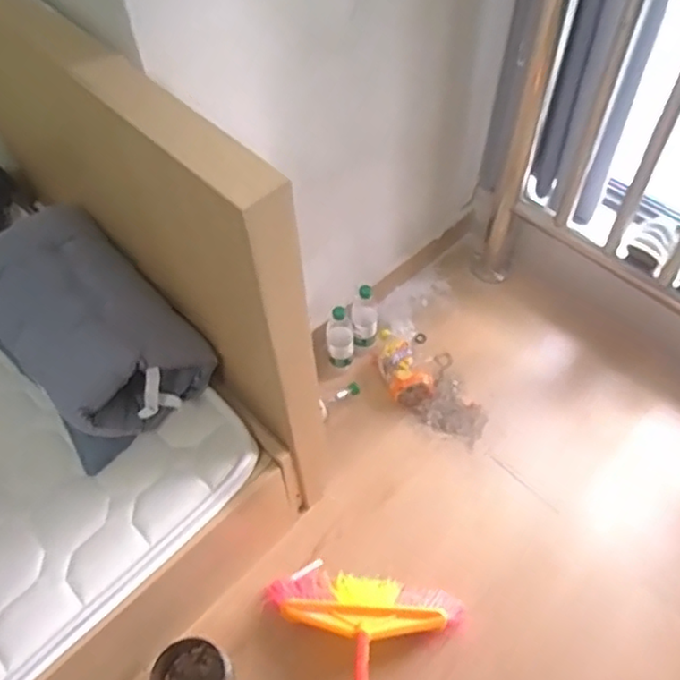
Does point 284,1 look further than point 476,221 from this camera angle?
No

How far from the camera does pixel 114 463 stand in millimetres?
1170

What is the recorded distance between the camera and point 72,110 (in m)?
1.687

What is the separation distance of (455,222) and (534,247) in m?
0.260

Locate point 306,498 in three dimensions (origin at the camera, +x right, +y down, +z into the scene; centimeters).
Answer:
(-8.1, 38.4, 152.4)

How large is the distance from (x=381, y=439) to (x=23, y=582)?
86.4 cm

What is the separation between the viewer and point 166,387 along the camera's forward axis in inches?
46.14

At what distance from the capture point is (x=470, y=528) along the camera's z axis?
1504 millimetres

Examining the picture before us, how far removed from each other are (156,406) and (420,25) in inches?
37.13

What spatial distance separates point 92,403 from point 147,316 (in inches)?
7.68

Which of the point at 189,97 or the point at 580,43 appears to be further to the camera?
the point at 580,43

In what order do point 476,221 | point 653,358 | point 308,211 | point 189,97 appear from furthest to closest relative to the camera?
point 476,221, point 653,358, point 308,211, point 189,97

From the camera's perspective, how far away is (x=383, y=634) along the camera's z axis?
1.212 metres

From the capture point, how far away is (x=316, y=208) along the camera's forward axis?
1461mm

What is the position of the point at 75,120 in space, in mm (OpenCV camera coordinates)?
(-714, -593, 1703)

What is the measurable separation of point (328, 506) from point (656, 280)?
0.973 m

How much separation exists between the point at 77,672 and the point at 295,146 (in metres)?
1.043

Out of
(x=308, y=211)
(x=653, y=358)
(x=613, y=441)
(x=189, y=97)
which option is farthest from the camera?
(x=653, y=358)

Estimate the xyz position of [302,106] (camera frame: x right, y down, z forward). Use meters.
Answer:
(-0.071, -0.446, 1.203)

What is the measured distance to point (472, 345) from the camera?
1885 mm

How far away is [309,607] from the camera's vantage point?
1286 millimetres

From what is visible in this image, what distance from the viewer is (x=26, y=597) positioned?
1.043 metres

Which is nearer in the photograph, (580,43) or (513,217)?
(580,43)
